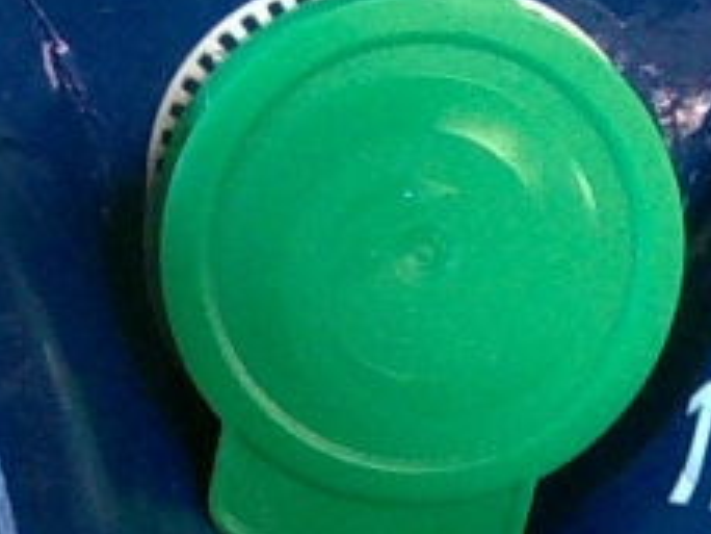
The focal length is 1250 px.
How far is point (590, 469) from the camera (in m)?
0.077
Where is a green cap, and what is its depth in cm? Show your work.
Location: (406, 270)
Endpoints: (175, 346), (684, 220)
Size in pixels = sqrt((684 - 175)^2 + (346 - 220)^2) = 524 px
Physical size: about 2.9 cm
Depth = focal length * physical size / size in pixels = 1250 * 2.9 / 524 = 6.9 cm
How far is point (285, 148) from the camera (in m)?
0.070
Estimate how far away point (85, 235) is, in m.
0.075
